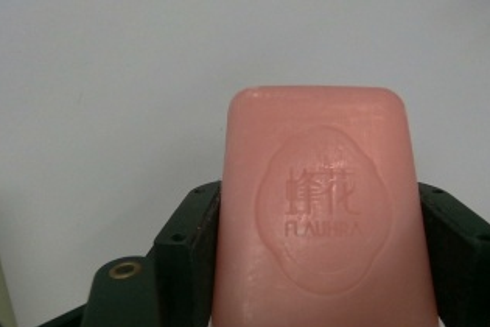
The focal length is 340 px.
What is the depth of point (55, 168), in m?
0.16
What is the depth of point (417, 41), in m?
0.20
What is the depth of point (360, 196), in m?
0.08
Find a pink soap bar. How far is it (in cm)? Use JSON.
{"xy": [325, 307], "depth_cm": 7.2}
